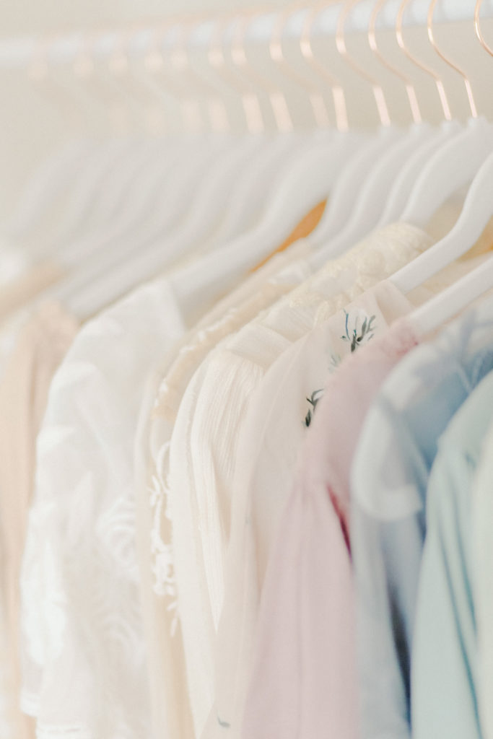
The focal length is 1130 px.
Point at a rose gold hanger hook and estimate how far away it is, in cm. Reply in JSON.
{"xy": [293, 71], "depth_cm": 96.1}
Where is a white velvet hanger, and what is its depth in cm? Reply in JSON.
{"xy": [149, 200], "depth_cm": 102.7}
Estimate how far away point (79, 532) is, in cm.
80.8
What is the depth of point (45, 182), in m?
1.090
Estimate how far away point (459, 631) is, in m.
0.645
